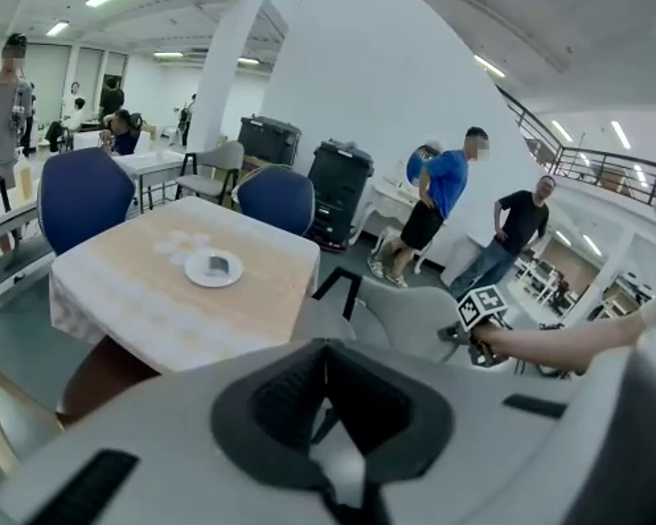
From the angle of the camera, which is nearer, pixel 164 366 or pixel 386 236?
pixel 164 366

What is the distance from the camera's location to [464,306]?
382 millimetres

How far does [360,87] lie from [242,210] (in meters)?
2.108

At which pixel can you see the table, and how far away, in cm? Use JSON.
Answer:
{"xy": [158, 288], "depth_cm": 37.0}

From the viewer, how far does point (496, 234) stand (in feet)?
5.888

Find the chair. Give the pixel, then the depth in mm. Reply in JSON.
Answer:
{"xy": [409, 319], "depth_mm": 643}

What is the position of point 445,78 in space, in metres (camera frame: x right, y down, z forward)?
(1.429, -2.160, 1.592)

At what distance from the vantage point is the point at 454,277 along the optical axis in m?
2.417

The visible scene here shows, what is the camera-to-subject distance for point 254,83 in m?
3.467

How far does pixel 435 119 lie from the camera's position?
187.6 cm

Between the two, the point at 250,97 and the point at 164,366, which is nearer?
the point at 164,366

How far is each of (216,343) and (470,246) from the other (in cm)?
279.4

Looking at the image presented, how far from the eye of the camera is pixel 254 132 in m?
1.608

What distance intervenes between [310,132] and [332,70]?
2.726ft

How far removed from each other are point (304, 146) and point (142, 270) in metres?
2.375

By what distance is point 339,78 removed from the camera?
1784 millimetres

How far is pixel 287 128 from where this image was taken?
1672 mm

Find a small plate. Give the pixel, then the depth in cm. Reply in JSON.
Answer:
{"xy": [212, 269], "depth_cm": 47.4}

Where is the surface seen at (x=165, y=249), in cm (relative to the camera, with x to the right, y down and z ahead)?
(-45.4, -2.8, 46.6)

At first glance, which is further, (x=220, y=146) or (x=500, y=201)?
(x=500, y=201)
